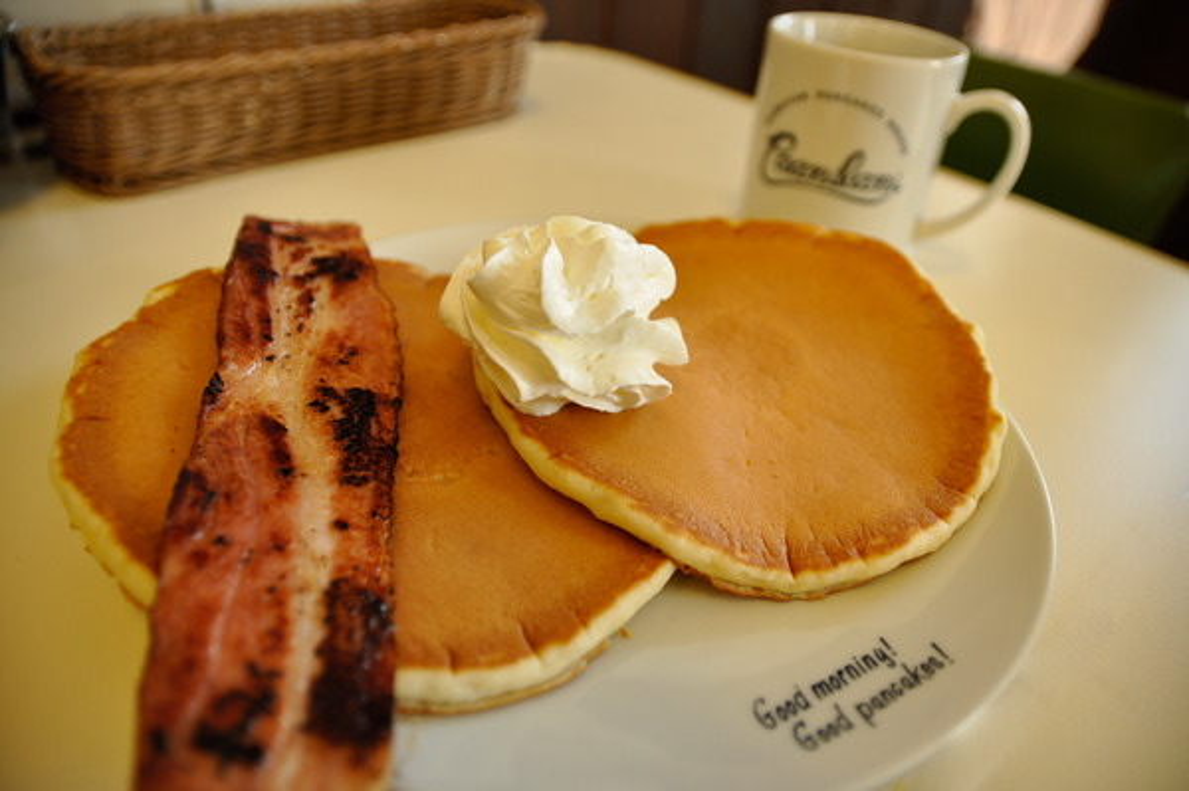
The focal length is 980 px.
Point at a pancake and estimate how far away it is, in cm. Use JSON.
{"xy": [450, 500], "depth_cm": 23.8}
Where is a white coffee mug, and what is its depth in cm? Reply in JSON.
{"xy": [864, 125], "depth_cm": 33.8}
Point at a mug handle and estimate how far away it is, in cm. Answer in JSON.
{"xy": [1007, 165], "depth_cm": 36.1}
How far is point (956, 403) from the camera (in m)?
0.275
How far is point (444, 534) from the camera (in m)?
0.231
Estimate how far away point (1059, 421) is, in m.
0.308
